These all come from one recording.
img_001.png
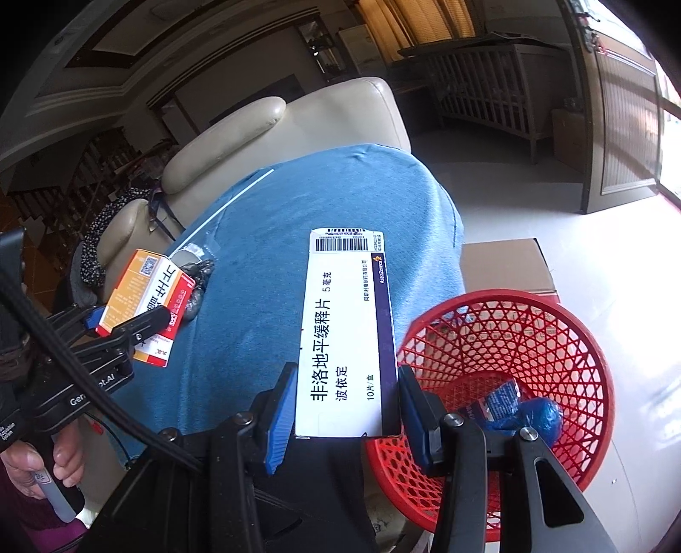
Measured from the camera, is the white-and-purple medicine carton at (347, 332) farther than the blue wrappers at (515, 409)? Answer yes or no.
no
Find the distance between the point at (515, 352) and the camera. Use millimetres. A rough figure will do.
269
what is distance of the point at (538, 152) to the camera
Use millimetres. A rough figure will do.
1195
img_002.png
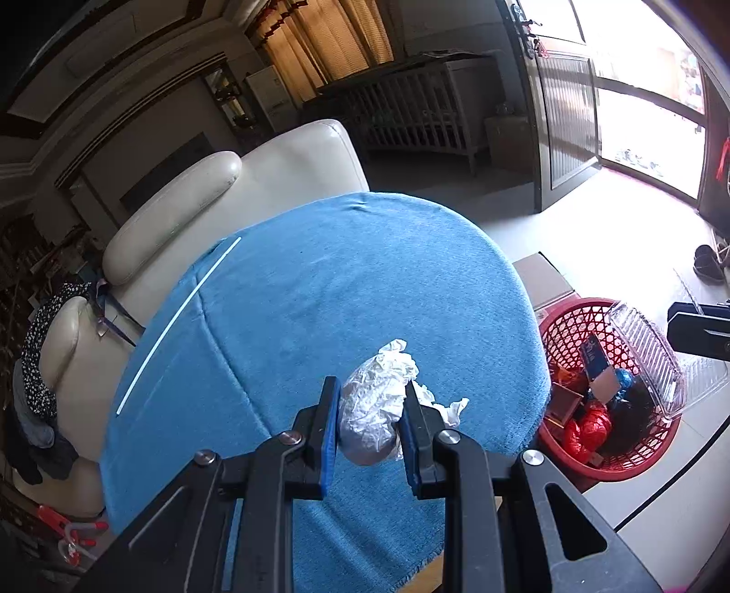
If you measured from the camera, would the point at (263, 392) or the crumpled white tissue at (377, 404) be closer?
crumpled white tissue at (377, 404)
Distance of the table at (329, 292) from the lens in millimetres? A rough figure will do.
407
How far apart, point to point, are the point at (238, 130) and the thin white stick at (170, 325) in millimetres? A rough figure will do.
4529
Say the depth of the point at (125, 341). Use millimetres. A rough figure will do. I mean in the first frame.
121
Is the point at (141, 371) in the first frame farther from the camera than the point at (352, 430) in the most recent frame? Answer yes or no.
yes
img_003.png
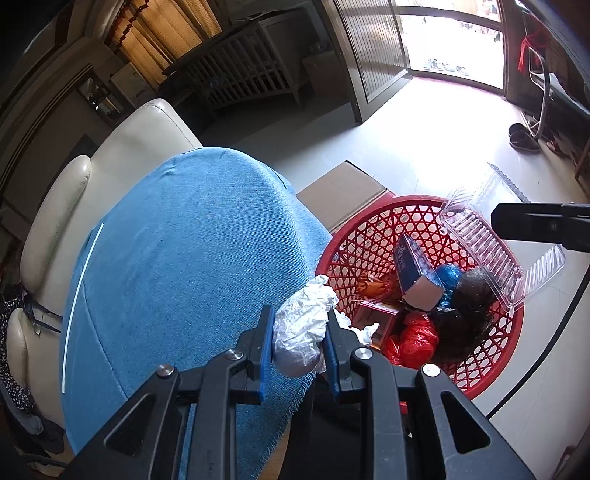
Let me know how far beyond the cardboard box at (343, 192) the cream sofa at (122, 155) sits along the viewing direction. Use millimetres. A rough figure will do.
111
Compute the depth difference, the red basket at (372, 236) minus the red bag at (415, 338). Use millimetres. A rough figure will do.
73
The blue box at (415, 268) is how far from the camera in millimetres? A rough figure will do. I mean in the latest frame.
223
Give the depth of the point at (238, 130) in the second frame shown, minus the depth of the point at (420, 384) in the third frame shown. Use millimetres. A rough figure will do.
3470
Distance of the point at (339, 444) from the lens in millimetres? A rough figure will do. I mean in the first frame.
230
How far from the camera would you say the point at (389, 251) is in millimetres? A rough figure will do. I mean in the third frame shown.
308
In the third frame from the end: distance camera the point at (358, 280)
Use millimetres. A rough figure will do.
138
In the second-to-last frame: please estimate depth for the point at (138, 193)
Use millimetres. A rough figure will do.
2981
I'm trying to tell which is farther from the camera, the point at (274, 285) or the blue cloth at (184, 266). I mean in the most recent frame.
blue cloth at (184, 266)
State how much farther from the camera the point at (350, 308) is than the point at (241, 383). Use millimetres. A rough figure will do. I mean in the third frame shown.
206
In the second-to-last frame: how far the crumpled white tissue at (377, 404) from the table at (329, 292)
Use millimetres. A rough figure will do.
321
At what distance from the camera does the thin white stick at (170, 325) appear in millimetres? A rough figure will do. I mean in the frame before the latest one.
556
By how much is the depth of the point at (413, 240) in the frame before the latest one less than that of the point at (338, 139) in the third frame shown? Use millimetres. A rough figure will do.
805
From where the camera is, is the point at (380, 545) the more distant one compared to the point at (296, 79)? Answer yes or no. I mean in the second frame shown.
no
